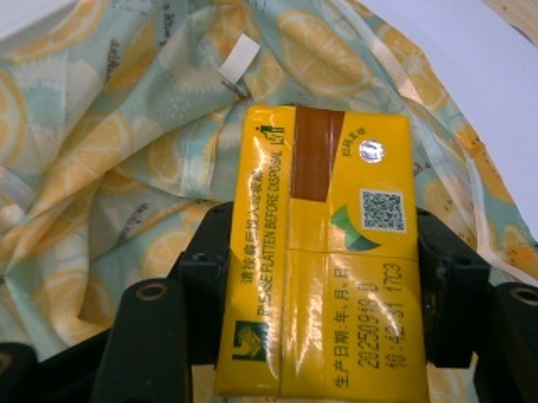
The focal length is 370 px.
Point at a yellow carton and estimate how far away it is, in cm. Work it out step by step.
Location: (311, 303)
Opposite edges: (230, 250), (415, 256)
Apparent span = sqrt((415 - 230)^2 + (256 - 250)^2) = 185 px
Actual span: about 4.0 cm
Depth = focal length * actual span / apparent span = 370 * 4.0 / 185 = 8.0 cm
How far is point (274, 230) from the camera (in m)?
0.080
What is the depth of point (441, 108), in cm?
18.3
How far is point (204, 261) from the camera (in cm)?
7.3
